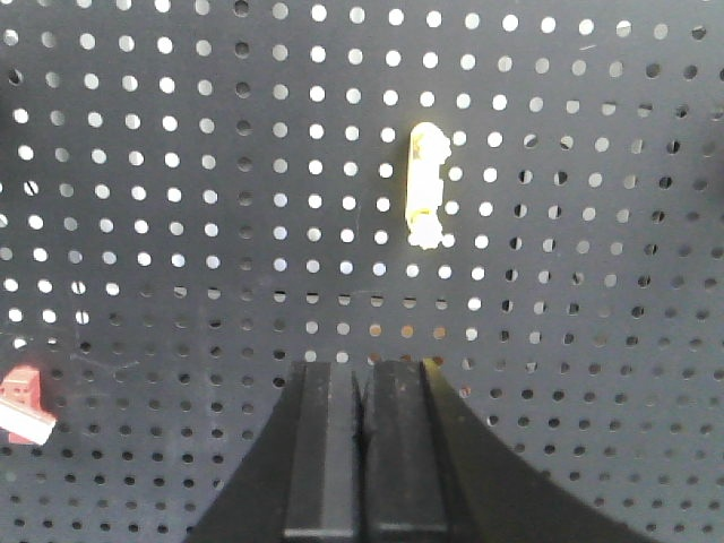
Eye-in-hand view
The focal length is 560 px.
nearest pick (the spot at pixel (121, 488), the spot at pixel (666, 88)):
The spot at pixel (666, 88)
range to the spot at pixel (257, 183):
25.7 centimeters
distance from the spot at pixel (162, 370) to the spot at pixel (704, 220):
27.5 centimeters
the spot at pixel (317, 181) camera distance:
25.7 centimeters
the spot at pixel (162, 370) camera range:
28.6 centimeters
